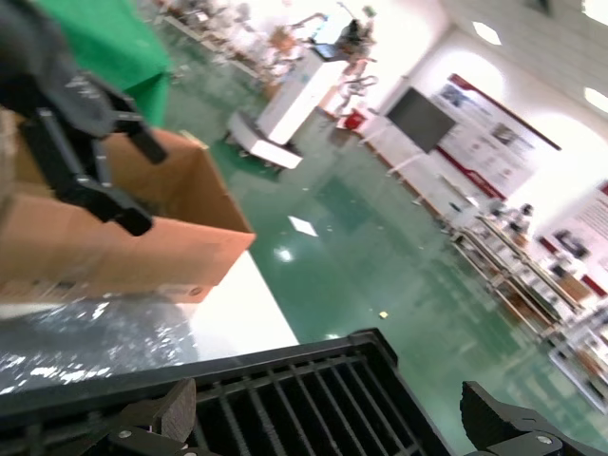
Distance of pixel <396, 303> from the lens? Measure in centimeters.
approx. 316 centimetres
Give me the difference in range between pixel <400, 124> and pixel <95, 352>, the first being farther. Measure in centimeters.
approx. 690 centimetres
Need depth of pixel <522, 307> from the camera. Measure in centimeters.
approx. 547 centimetres
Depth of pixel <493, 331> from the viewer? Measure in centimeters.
approx. 440 centimetres
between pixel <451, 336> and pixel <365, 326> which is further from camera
pixel <451, 336>
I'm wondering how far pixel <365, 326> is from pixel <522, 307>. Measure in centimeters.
approx. 410 centimetres
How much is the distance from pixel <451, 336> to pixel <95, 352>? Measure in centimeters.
approx. 347 centimetres
